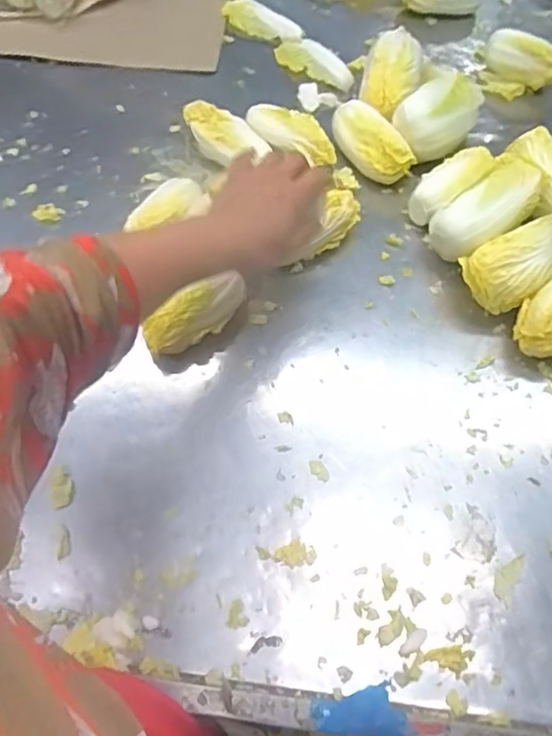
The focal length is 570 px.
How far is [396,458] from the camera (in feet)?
1.754

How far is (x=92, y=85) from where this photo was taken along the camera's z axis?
2.629 feet

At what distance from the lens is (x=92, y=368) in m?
0.397

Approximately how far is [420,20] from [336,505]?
0.754 metres

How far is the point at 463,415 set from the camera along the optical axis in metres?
0.553

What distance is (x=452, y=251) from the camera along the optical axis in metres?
0.609

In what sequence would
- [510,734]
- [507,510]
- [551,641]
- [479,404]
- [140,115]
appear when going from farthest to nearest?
[140,115], [479,404], [507,510], [551,641], [510,734]

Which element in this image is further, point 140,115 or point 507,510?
point 140,115

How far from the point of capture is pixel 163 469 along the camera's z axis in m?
0.537

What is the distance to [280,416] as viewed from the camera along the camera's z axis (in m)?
0.557

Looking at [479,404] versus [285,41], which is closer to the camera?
[479,404]

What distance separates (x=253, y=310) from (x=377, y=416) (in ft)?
0.570

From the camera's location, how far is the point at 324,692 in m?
0.426

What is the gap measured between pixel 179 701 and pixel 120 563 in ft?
0.424

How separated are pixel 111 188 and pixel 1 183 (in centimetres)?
12.7

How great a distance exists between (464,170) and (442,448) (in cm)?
32.4

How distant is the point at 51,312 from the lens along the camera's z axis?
1.145 feet

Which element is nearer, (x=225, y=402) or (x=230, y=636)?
(x=230, y=636)

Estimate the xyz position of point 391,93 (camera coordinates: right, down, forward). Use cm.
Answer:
(14.0, -32.4, 70.8)

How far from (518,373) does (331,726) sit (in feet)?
1.253

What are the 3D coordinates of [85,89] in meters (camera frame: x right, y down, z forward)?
(-0.240, -0.352, 0.797)

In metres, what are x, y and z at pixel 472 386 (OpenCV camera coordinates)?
(0.202, 0.020, 0.570)

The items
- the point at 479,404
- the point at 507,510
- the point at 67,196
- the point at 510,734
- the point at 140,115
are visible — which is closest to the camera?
the point at 510,734
